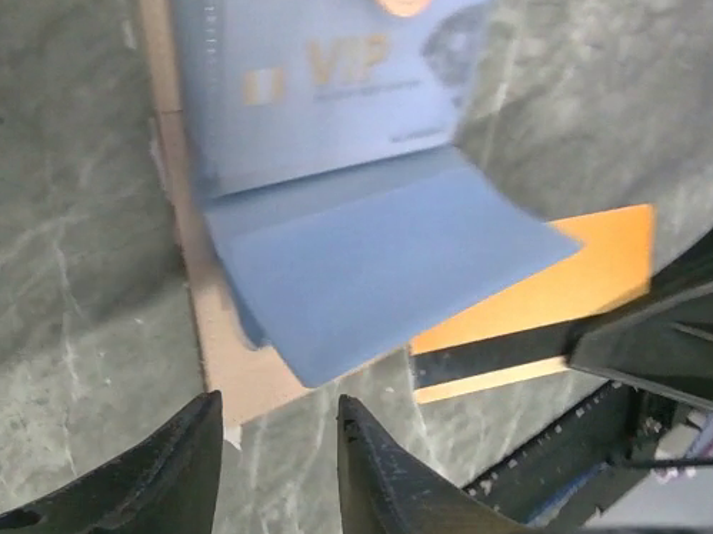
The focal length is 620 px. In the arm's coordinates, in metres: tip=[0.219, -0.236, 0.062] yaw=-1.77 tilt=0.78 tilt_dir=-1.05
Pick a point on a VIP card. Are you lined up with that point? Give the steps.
VIP card: at (329, 69)
Where the gripper would land, going straight down: (183, 335)
Offset right in the picture ≈ 0.033 m
Offset up in the picture ≈ 0.075 m
Picture right, in the arm's axes = (cos(yaw), sin(yaw)) = (cos(-1.77), sin(-1.77)) = (-0.198, -0.980)
Picture up, in the arm's axes = (-sin(yaw), cos(yaw)) = (0.980, -0.198)
Move = offset right × picture right + offset up × picture up = 0.033 × (-0.198, -0.980) + 0.075 × (0.980, -0.198) = (0.067, -0.047) m
Goal = tip + move = (0.219, -0.236) + (0.067, -0.047) = (0.286, -0.283) m
Distance to move = √(0.067² + (-0.047)²) = 0.082 m
Lined up (within 0.02 m)? 0.082 ≥ 0.02, so no
